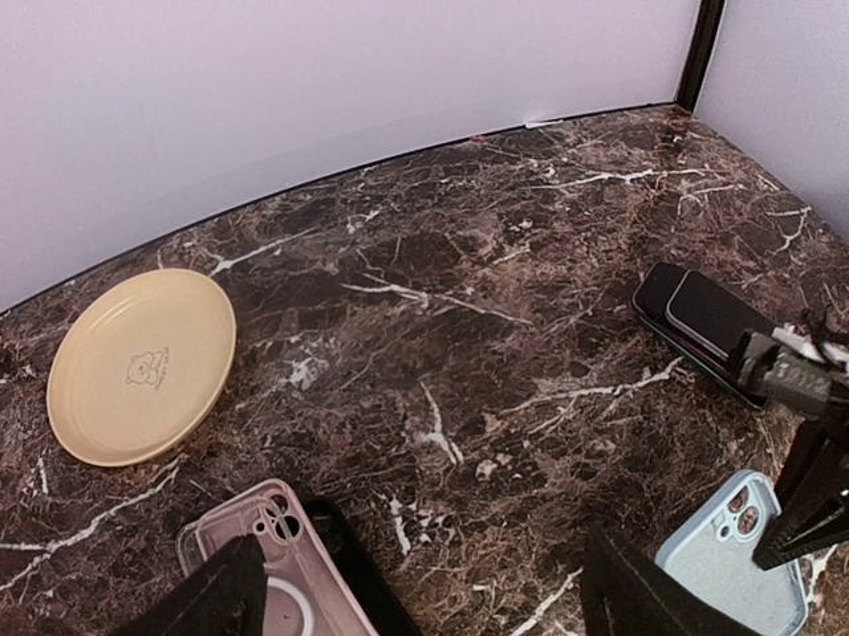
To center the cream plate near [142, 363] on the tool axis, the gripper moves 24.7 centimetres to the left and 9.4 centimetres down.
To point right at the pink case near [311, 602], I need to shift 6.3 centimetres to the left and 15.7 centimetres down.
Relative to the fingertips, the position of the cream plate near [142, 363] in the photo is higher.
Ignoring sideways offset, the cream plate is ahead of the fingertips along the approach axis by 24.8 centimetres.
